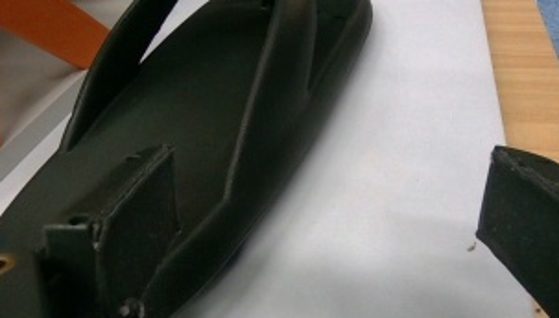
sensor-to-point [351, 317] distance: 130 mm
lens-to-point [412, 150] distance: 181 mm
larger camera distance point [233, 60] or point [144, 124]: point [233, 60]
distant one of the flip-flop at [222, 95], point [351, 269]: the flip-flop at [222, 95]
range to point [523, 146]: 196 mm
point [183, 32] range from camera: 235 mm
